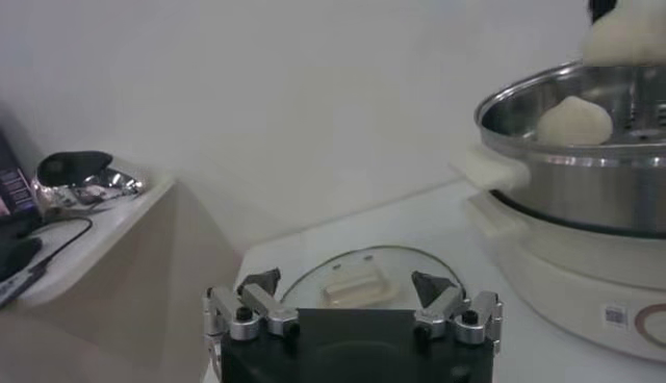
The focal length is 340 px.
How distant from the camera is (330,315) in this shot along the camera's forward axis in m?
0.16

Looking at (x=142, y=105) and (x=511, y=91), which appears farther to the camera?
(x=142, y=105)

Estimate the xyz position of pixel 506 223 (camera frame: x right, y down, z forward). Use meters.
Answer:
(0.169, 0.030, 0.335)

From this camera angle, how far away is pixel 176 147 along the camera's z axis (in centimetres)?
65.6

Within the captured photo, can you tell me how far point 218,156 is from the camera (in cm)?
66.7

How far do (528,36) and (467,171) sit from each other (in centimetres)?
42.4

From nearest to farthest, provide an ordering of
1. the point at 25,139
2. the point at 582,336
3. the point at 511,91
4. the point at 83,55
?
the point at 582,336
the point at 511,91
the point at 83,55
the point at 25,139

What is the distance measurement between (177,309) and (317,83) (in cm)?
62.4

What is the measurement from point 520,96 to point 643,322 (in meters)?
0.27

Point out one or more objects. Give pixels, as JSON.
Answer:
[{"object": "cover", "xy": [354, 263]}]

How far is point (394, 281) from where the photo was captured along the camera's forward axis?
1.669 feet

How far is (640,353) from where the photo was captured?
0.30 metres

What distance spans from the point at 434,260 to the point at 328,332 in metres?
0.40

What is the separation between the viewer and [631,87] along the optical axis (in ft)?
1.33

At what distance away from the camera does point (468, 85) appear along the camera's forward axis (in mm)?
629

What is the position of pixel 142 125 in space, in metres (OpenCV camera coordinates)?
(-0.360, -0.126, 0.635)

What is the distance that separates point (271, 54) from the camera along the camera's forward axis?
594 mm

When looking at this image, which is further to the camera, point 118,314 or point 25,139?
point 118,314
